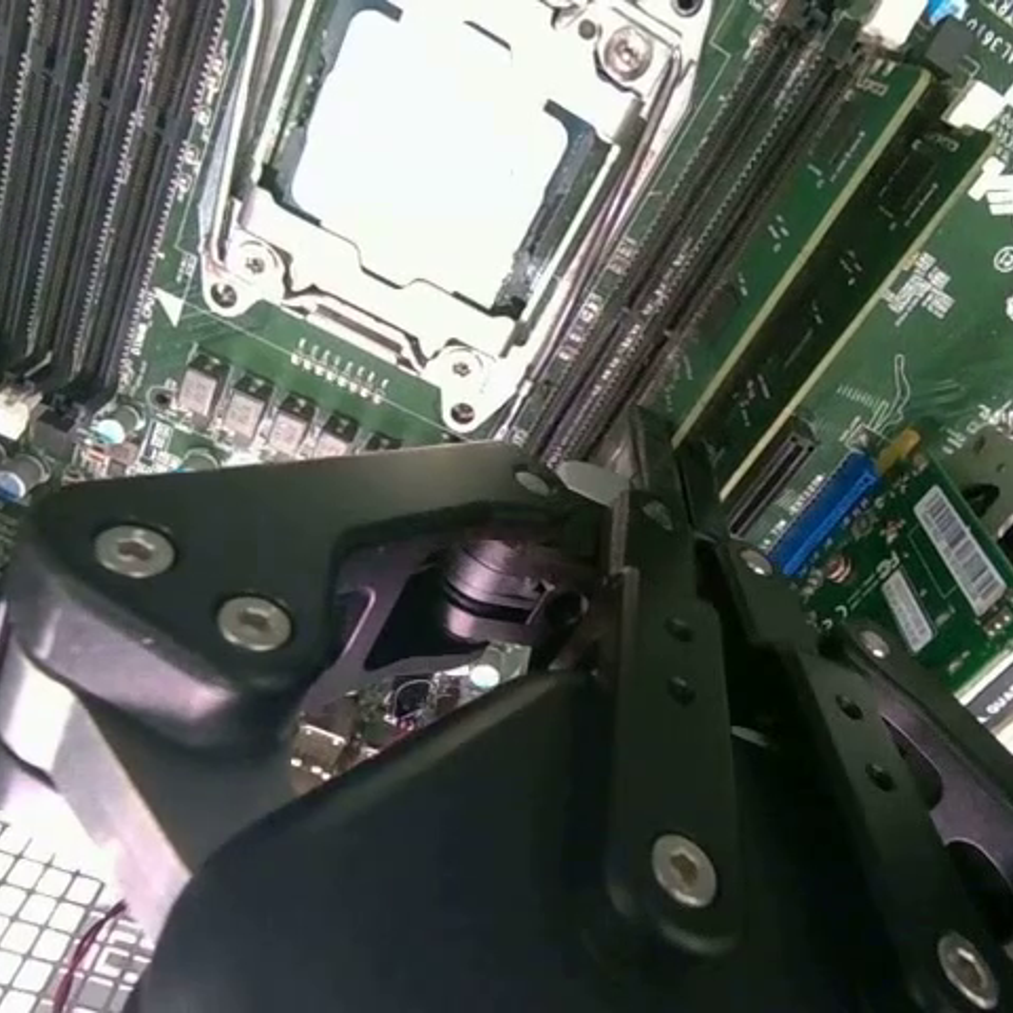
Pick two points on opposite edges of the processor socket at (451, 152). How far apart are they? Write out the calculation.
Physical size ≈ 6.9 cm
Opposite edges: (279, 67), (618, 235)
Size in pixels = √((618 − 279)² + (235 − 67)²) = 378 px
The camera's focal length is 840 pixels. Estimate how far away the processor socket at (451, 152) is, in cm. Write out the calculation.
Depth = focal length × physical size ÷ size in pixels = 840 × 6.9 ÷ 378 = 15.3 cm
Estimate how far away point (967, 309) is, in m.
0.177
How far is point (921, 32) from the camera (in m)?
0.138
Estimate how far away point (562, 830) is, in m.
0.071
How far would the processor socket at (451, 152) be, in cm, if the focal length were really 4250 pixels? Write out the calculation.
Depth = focal length × physical size ÷ size in pixels = 4250 × 6.9 ÷ 378 = 77.6 cm
